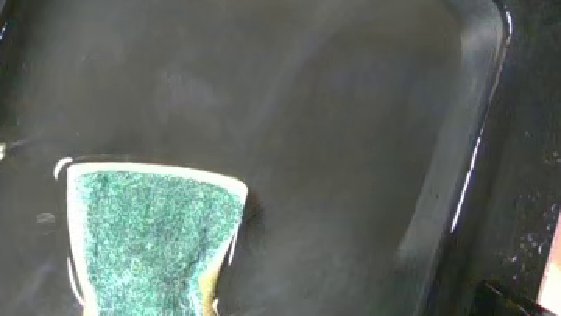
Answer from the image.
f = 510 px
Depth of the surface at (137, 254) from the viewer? 5.6 inches.
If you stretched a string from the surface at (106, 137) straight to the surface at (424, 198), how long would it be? 4.6 inches.
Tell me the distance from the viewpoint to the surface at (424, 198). 7.6 inches.
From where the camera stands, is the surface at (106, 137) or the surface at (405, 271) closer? The surface at (106, 137).
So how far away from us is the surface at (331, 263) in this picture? 7.2 inches.
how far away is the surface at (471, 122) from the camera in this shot 7.8 inches.
